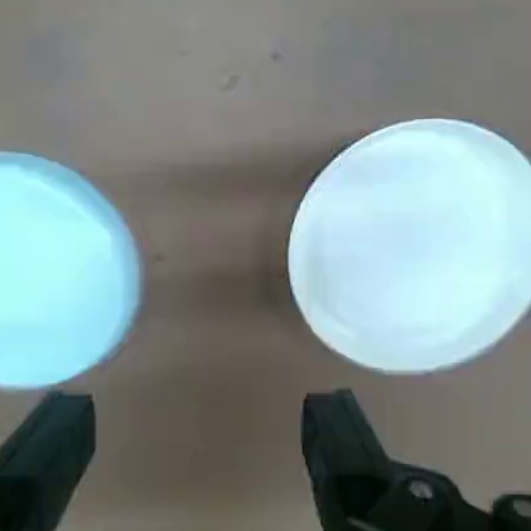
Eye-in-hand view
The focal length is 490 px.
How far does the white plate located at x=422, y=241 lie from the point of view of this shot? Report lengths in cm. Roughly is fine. 36 centimeters
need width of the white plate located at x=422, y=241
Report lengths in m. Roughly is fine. 0.19 meters
